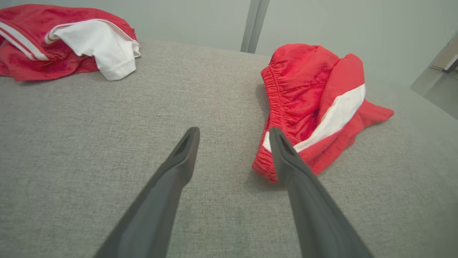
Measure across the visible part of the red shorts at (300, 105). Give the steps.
Actual size ≈ 14.9 cm
Opposite edges: (268, 64), (339, 155)
Size in pixels = √((339 - 268)² + (155 - 64)²) = 115 px
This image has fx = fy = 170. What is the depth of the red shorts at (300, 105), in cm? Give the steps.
Depth = focal length × actual size / size in pixels = 170 × 14.9 / 115 = 22.0 cm
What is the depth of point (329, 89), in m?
0.224
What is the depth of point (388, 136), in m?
0.264
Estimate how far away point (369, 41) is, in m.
0.762
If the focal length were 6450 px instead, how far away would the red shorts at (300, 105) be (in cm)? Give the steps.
Depth = focal length × actual size / size in pixels = 6450 × 14.9 / 115 = 835.7 cm
